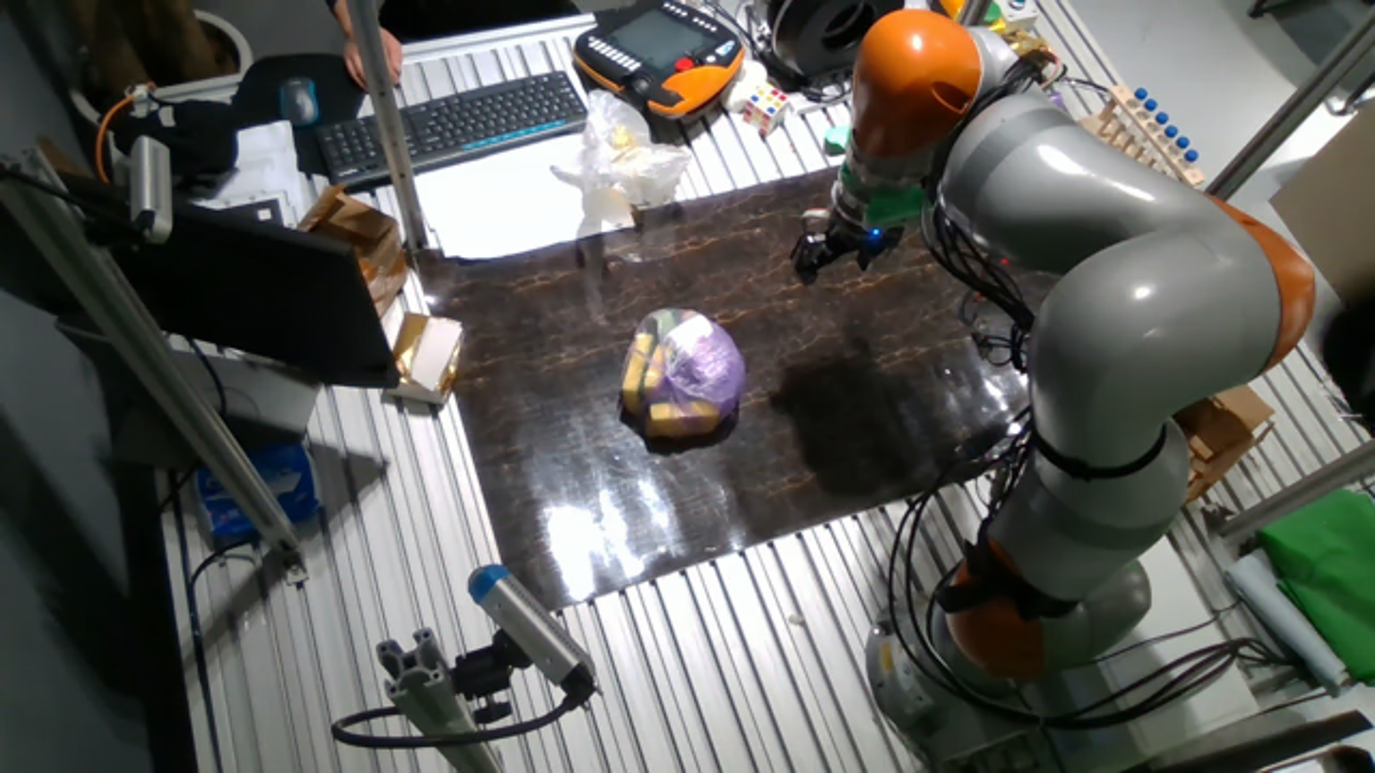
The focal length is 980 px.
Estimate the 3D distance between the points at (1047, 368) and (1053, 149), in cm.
20.6
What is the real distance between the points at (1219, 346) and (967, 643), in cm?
40.8
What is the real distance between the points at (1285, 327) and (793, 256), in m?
0.651
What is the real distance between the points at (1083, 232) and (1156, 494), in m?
0.229
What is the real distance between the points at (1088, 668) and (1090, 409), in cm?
36.9
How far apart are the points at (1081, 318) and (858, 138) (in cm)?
43.0
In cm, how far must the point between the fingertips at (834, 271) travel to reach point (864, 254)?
4.7
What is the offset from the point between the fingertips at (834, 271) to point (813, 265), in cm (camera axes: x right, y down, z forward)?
-3.8, -0.1, -6.3
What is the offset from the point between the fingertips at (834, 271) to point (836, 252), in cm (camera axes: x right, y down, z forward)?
-1.0, -1.5, -8.4
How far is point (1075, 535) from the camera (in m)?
0.873
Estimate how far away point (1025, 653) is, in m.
0.951
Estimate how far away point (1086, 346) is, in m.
0.718
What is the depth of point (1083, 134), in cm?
84.2
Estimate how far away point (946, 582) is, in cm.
100.7
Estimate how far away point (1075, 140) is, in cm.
83.3
